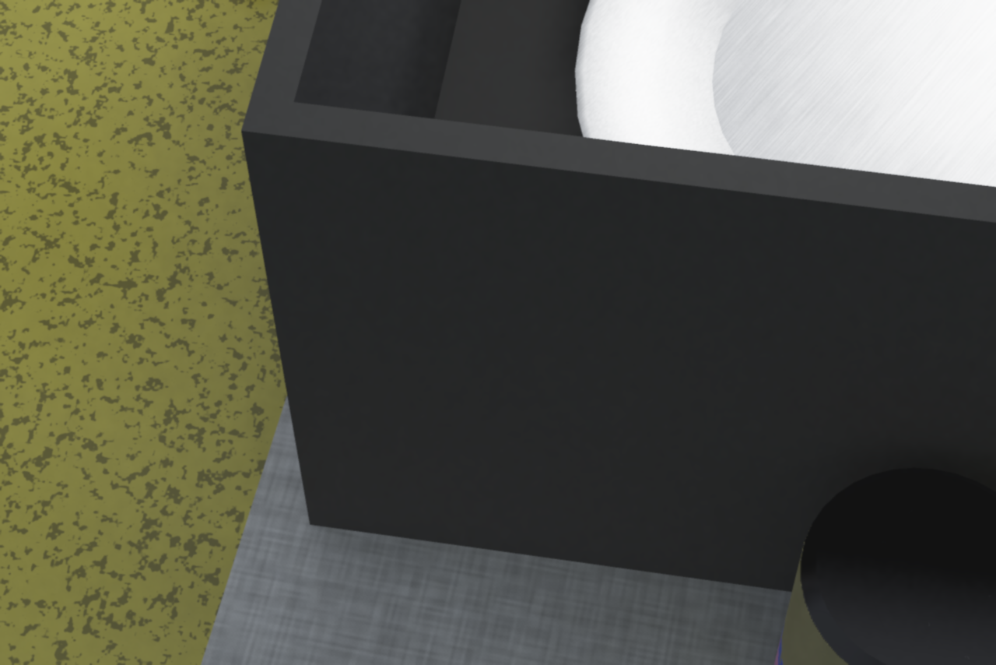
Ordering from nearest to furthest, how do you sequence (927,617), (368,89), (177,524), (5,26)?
(927,617) → (368,89) → (177,524) → (5,26)

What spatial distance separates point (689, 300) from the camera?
58.4cm

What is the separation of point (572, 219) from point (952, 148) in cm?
21.6

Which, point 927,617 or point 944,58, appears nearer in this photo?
point 927,617

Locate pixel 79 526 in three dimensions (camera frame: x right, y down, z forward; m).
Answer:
(-0.148, 0.069, 0.736)

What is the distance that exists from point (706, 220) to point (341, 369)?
0.14 meters

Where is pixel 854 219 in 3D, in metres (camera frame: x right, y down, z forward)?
(0.093, -0.030, 0.542)

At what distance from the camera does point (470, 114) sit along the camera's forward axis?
2.738 feet

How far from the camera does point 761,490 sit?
66.5 cm

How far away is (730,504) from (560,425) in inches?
2.61

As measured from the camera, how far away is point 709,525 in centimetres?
69.0

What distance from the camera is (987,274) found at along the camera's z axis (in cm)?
55.2

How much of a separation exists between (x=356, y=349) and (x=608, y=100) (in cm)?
16.8

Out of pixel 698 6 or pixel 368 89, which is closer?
pixel 368 89

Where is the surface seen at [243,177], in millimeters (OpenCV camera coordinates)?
(-101, -61, 822)

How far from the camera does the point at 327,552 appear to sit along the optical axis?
729 millimetres

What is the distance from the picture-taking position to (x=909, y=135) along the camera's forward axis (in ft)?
2.39

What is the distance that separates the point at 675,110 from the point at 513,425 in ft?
0.51

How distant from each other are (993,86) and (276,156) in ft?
0.96

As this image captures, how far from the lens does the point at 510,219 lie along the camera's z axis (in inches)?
22.28

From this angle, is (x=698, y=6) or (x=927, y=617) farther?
(x=698, y=6)

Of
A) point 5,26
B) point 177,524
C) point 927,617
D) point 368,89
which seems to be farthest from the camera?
point 5,26

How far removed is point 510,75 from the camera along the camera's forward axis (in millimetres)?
846
